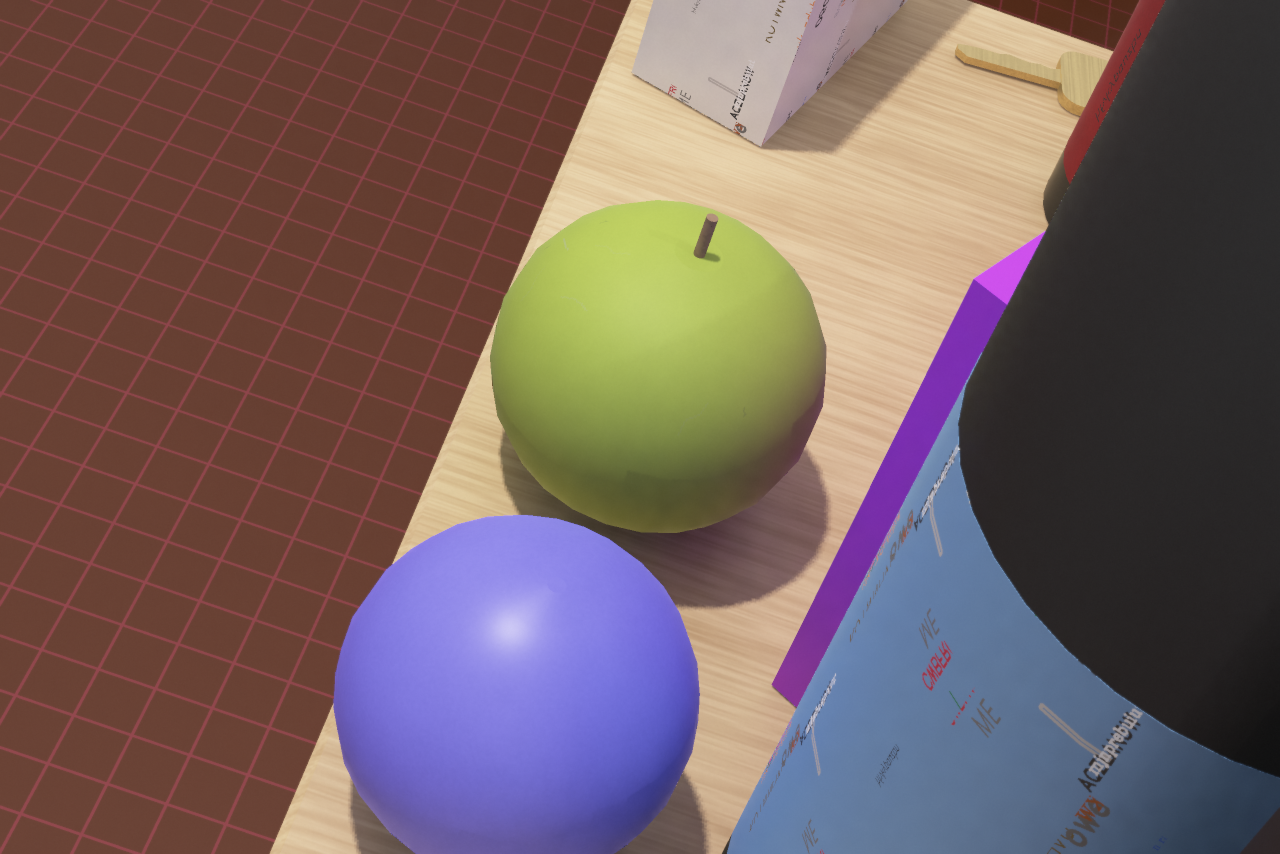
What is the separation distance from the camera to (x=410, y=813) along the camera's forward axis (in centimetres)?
35.6

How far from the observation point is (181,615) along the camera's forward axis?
5.138 feet

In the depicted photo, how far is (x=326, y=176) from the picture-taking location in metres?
1.942

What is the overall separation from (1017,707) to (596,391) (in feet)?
0.549

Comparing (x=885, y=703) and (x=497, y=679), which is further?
(x=497, y=679)

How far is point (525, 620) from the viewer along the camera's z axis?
1.147 feet

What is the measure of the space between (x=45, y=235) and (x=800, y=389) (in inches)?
58.59

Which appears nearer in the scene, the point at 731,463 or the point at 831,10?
the point at 731,463

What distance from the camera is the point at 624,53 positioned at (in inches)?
22.74

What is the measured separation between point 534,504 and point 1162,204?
0.818 ft

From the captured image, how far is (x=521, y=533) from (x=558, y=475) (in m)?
0.064

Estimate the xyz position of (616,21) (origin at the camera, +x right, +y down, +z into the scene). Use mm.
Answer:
(-25, -437, 2224)

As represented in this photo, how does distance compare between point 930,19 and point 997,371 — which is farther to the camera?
point 930,19

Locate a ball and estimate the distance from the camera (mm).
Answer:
[516,692], 346 mm

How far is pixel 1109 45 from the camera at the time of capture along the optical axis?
7.993 feet

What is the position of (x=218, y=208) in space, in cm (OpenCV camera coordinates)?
(-38.3, -19.8, 187.6)

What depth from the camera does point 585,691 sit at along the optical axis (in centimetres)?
34.8

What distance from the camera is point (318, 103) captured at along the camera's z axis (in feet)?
6.595
